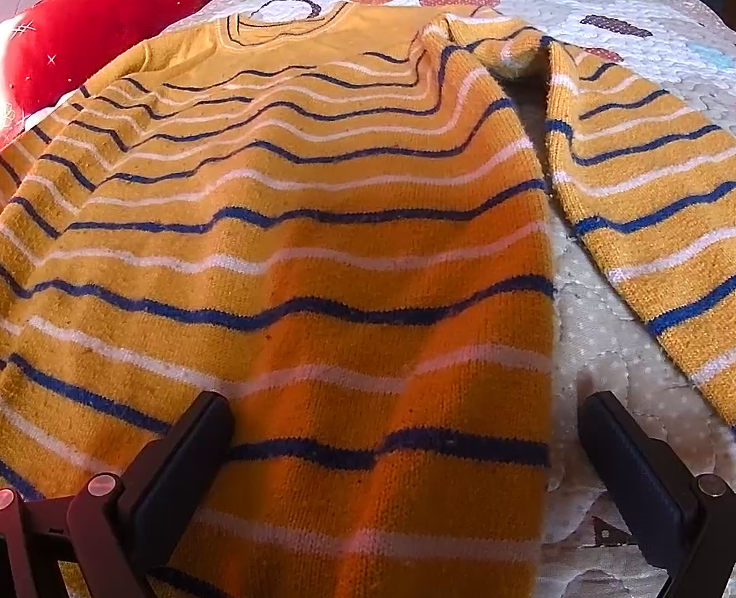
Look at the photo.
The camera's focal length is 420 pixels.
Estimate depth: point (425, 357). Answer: 9.9 centimeters
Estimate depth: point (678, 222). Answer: 12.3 centimeters
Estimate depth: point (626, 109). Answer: 17.7 centimeters
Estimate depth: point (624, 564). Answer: 7.0 centimeters
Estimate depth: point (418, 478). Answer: 7.4 centimeters
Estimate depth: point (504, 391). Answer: 8.3 centimeters
